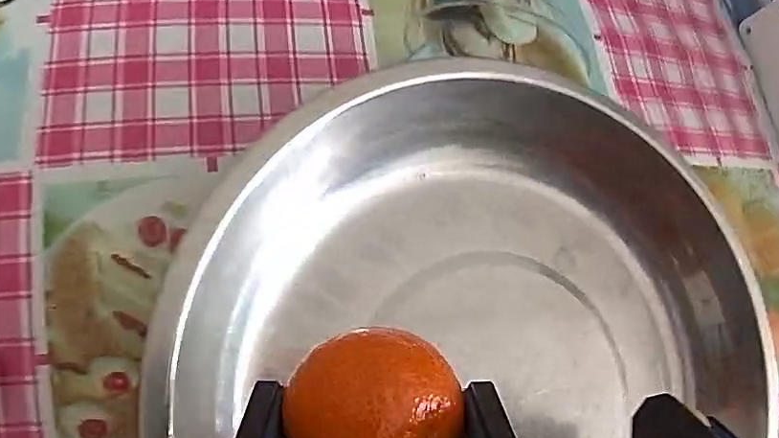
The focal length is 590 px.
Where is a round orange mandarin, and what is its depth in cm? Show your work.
Position in the image: (374, 420)
Edges: (284, 430), (464, 412)
Size in the image = √((464 − 284)² + (430 − 412)²) = 181 px
Physical size ≈ 3.3 cm
Depth = focal length × physical size / size in the image = 590 × 3.3 / 181 = 10.8 cm
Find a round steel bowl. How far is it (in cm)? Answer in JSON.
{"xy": [707, 204], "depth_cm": 20.7}
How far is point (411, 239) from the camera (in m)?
0.201
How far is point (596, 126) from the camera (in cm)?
20.7
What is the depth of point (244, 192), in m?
0.155
